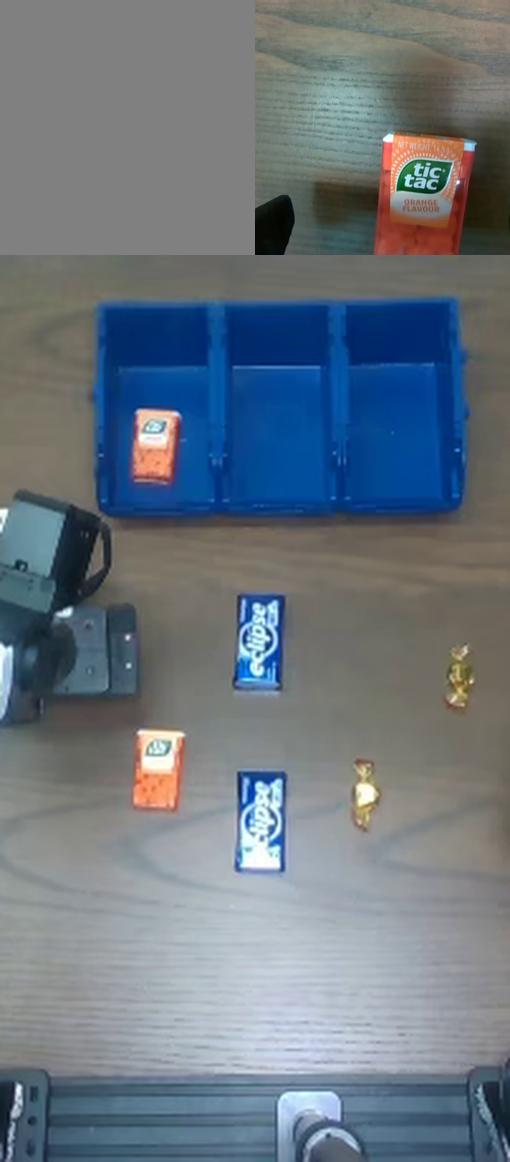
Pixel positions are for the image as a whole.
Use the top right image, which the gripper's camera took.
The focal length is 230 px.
(1) Which has the larger distance to the camera, the orange candy box located at column 424, row 195 or pixel column 321, row 173?
Solution: Pixel column 321, row 173.
(2) Along the viewing direction, how far away is pixel column 424, row 107?
Solution: 10.5cm.
(3) Estimate the camera's range to pixel column 375, row 159.
Solution: 10.9cm.
(4) Pixel column 321, row 110 is less than 5cm from camera, true? Return a boolean.
Solution: False
(5) What's the depth to pixel column 507, row 81?
Solution: 10.0cm.
